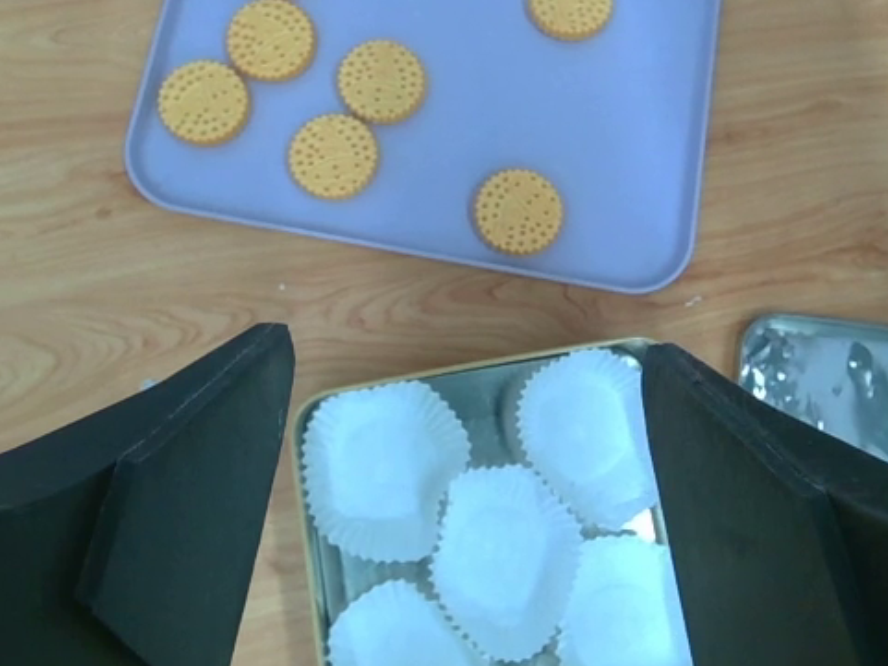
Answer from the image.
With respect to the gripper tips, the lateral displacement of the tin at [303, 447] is 0.08 metres left.
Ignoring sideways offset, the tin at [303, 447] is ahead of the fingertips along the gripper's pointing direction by 0.09 metres.
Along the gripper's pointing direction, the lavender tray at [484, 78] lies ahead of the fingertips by 0.28 metres.
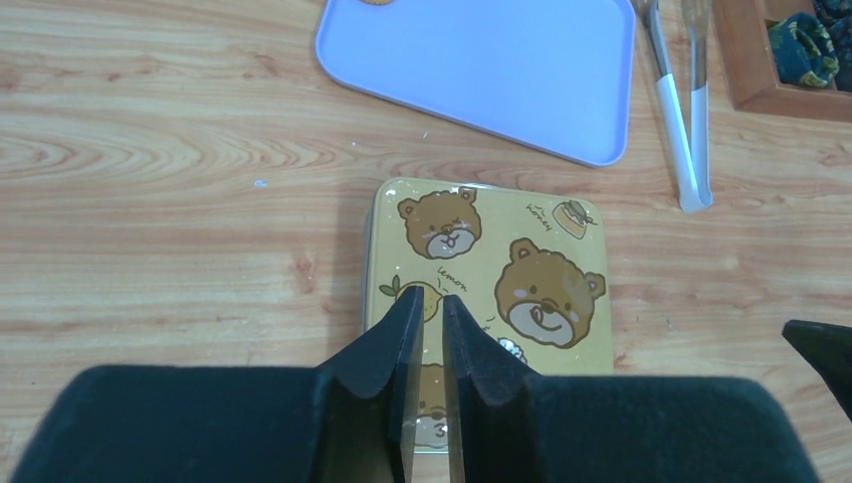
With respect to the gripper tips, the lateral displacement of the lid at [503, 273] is 0.05 metres right.
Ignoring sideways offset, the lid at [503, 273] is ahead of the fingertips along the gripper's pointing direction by 0.10 metres.
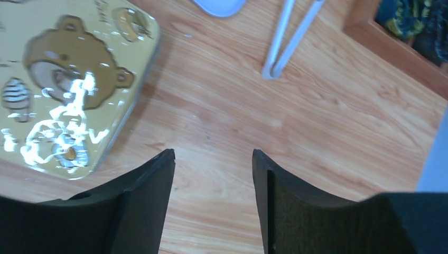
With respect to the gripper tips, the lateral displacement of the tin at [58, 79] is 0.14 metres left.
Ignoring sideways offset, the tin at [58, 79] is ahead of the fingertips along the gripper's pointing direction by 0.08 metres.
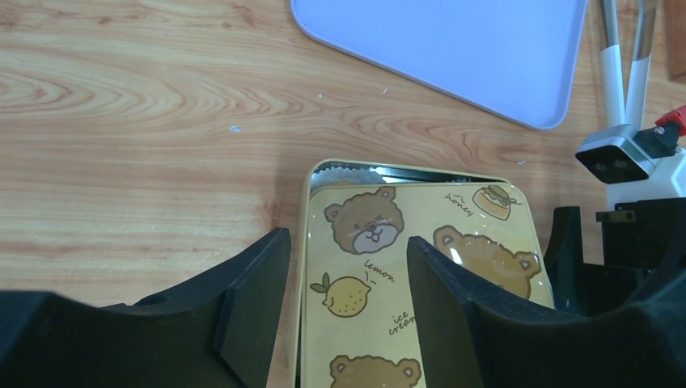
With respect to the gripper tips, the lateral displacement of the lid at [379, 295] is 0.02 metres right.
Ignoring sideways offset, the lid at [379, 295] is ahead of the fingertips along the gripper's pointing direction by 0.03 metres.
